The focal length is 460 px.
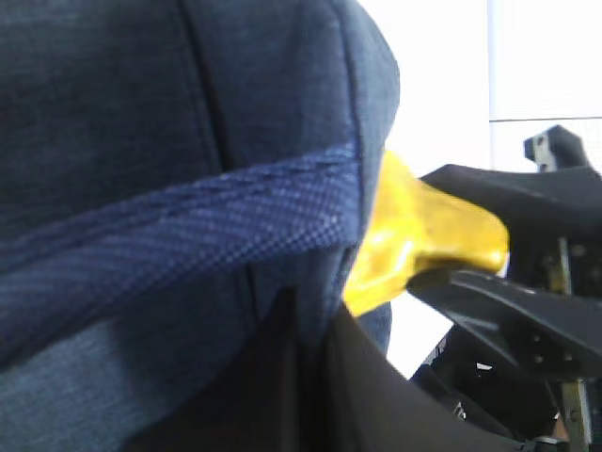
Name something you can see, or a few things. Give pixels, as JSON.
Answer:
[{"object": "navy fabric", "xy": [142, 141]}]

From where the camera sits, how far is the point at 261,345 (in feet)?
0.29

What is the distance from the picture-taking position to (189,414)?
0.213 feet

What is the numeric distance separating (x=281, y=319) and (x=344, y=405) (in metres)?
0.03

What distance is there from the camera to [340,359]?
0.278ft

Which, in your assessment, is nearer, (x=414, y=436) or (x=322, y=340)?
(x=414, y=436)

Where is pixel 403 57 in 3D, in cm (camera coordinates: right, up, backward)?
(11.0, 16.3, -49.8)

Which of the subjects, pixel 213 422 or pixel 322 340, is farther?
pixel 322 340

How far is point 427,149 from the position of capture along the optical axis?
1.841ft

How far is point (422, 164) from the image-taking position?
1.831 ft

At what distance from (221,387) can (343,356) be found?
0.02 meters

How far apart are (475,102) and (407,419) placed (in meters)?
0.66

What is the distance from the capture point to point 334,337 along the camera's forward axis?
9.3 centimetres

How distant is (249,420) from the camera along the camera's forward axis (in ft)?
0.21

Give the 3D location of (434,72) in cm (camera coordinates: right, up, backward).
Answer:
(15.9, 16.5, -55.4)

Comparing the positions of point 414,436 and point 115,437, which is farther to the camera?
point 115,437

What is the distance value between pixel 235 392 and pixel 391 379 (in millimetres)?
26

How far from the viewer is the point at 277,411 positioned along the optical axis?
0.218 feet
